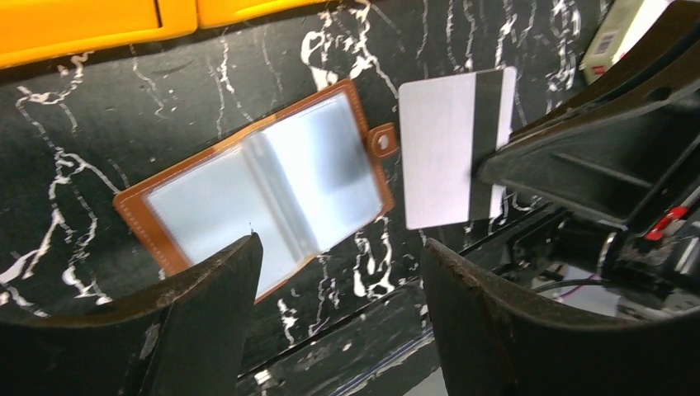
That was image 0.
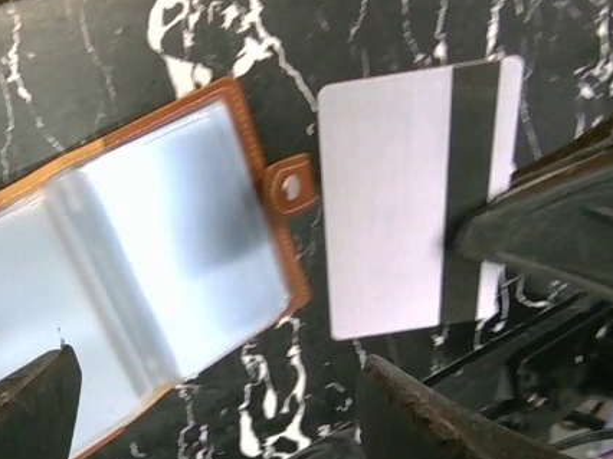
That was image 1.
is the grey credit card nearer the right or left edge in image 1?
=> right
